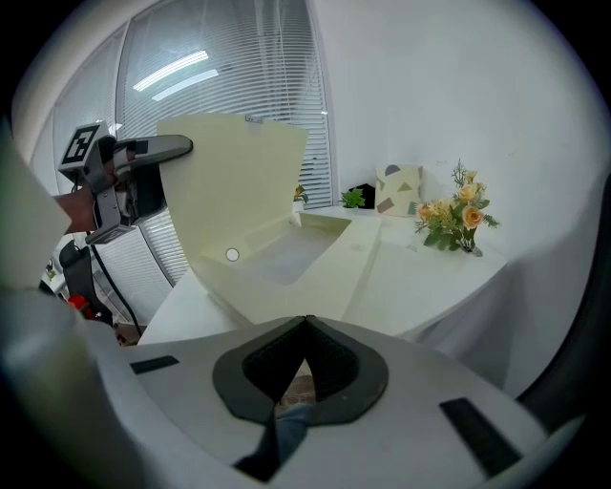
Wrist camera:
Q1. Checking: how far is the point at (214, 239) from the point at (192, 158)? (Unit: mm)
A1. Around 136mm.

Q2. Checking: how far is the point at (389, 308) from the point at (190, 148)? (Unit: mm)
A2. Around 343mm.

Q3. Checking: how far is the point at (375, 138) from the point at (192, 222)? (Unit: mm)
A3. Around 762mm.

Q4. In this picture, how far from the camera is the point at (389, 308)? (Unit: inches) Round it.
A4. The camera is 7in from the point at (389, 308).

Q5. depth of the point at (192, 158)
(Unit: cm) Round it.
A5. Roughly 15cm.

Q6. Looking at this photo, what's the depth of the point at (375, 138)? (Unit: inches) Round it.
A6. 21in.

